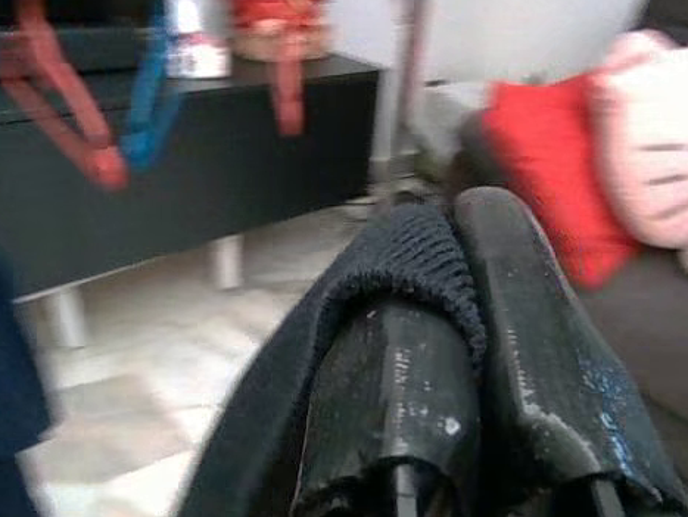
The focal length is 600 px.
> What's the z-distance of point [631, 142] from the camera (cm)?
90.1 cm
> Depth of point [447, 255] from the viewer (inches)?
2.7 in
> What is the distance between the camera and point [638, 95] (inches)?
35.5 in
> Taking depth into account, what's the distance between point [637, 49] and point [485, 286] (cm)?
100.5 cm
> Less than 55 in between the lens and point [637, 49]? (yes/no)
Yes
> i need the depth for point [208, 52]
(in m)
1.220 m
